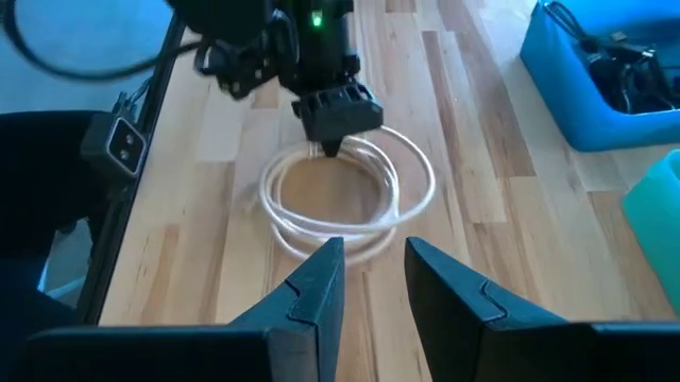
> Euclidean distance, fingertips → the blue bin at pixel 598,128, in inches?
approximately 13.1 in
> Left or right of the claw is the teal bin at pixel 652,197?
right
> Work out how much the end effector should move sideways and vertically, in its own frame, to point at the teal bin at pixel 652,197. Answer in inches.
10.1 in to the right, 2.1 in down
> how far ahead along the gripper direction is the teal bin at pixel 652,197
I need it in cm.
approximately 18.1 cm
